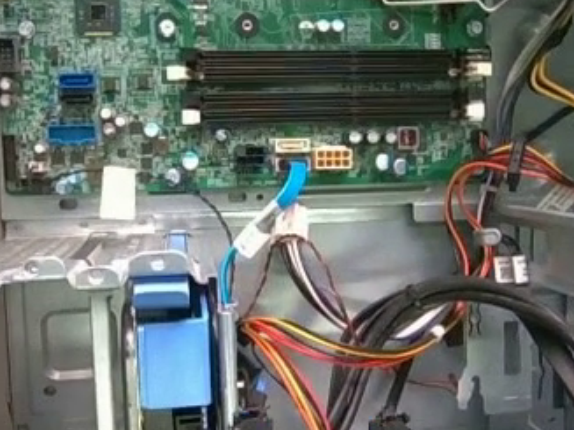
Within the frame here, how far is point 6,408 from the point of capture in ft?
1.11

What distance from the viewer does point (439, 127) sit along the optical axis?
36.5 centimetres

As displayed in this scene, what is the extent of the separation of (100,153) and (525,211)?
204 mm

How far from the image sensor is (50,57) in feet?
1.08

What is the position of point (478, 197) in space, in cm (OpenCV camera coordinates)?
(10.1, -0.9, 36.8)

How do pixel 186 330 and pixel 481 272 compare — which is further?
pixel 481 272

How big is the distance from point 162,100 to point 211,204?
0.190 ft

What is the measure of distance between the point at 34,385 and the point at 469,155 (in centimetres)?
25.6

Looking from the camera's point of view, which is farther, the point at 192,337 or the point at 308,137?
the point at 308,137

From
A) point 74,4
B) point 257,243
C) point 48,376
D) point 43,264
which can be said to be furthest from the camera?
point 48,376

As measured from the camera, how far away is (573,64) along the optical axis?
0.38m

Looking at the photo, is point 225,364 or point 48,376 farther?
point 48,376

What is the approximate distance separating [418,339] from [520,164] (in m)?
0.10

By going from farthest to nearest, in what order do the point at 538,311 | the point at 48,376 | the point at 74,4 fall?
the point at 48,376 > the point at 74,4 > the point at 538,311

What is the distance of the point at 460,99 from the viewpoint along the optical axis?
354 mm

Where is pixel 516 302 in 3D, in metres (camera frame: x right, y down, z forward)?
(0.097, 0.037, 0.293)

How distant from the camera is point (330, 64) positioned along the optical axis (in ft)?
1.14

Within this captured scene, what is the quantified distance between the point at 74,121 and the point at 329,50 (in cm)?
13.0

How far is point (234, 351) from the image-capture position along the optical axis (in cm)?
22.4

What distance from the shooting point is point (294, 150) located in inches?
13.64

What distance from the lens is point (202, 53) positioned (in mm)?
336

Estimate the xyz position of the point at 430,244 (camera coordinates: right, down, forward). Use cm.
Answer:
(7.9, 1.6, 38.1)

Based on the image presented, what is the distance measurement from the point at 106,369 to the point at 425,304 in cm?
16.4
